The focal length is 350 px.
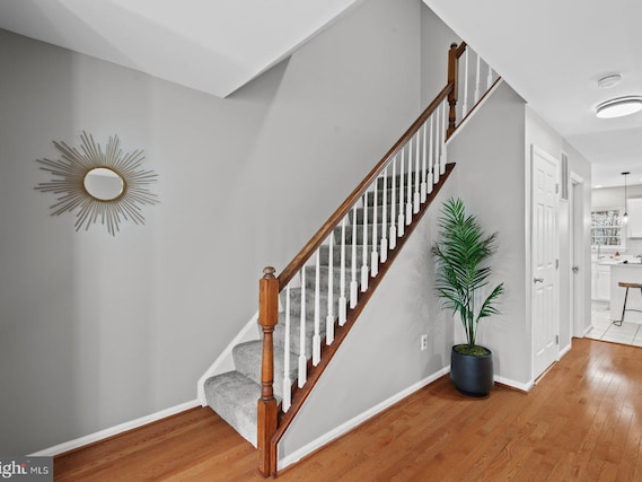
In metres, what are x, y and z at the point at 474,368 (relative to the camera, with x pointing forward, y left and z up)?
(2.85, -1.28, -1.06)

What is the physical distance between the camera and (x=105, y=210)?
90.6 inches

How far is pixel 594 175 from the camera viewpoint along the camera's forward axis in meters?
5.92

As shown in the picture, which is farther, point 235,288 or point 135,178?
point 235,288

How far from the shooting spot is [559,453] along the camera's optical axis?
2.10 meters

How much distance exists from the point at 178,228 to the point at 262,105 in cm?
127

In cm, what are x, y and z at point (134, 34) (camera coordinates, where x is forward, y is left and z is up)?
(195, 101, 113)

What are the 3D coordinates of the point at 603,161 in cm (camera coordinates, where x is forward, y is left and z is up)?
(489, -411, 115)

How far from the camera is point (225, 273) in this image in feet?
9.28

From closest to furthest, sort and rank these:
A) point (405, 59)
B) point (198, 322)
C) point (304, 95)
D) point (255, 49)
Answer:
point (255, 49) < point (198, 322) < point (304, 95) < point (405, 59)

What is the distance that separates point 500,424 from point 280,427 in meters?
1.61

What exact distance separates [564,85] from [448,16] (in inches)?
52.7

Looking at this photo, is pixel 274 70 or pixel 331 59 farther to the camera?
pixel 331 59

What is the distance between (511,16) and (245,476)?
285 cm

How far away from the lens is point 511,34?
76.9 inches

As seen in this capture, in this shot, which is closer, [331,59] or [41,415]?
[41,415]

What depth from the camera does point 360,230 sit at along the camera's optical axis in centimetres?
349

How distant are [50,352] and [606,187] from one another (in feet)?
31.1

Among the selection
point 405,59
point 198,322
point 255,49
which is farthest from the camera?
point 405,59

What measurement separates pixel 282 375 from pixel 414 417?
1.08 meters

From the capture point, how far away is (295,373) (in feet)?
7.32

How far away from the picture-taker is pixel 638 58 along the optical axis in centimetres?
211

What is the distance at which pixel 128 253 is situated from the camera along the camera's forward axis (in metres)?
2.39
